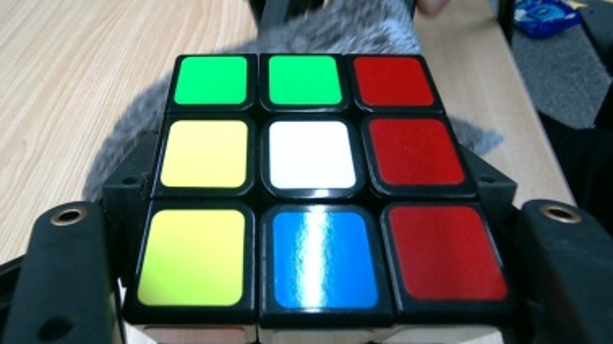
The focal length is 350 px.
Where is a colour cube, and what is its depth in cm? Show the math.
Location: (318, 240)
Edge pixels: (151, 200), (477, 200)
Apparent span = 477 − 151 = 326 px
True span ≈ 6.5 cm
Distance = focal length × true span ÷ apparent span = 350 × 6.5 ÷ 326 = 7.0 cm
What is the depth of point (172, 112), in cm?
8.3
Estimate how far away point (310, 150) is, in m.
0.076
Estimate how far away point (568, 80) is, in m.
1.102
